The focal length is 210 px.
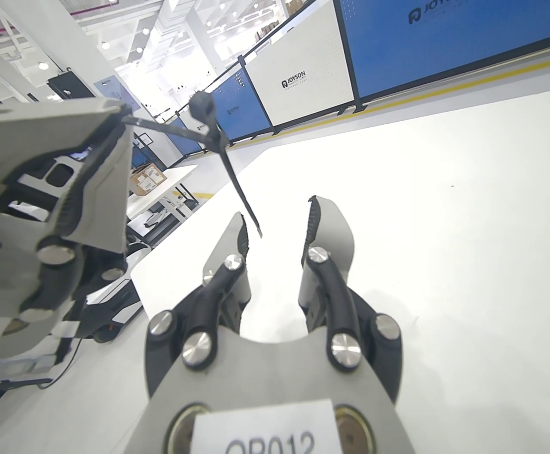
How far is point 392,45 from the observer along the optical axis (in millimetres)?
1614

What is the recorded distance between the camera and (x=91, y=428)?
1.03 metres

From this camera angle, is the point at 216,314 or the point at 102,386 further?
the point at 102,386

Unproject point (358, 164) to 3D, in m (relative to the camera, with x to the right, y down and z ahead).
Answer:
(0.149, -0.099, 0.359)

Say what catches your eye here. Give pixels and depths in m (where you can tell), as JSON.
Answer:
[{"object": "thin black plastic zip tie", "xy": [238, 188]}, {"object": "white table", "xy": [429, 193], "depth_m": 0.248}]

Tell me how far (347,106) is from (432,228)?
7.814 feet

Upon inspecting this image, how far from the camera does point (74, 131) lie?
0.06 m

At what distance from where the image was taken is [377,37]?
1635 millimetres

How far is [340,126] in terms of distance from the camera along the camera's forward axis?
2014 millimetres

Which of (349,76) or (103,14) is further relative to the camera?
(103,14)

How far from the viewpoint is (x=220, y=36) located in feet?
13.45

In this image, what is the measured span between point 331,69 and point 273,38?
32.35 inches

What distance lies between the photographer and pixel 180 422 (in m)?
0.05

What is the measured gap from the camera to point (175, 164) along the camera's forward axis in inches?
173.24

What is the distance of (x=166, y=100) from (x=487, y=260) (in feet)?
19.57

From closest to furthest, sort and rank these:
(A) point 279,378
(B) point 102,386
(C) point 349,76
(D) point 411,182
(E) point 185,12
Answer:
(A) point 279,378 → (D) point 411,182 → (B) point 102,386 → (C) point 349,76 → (E) point 185,12

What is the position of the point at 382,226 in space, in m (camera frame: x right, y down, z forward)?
(0.132, 0.010, 0.245)

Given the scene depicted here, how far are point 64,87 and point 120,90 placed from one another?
75.6 cm
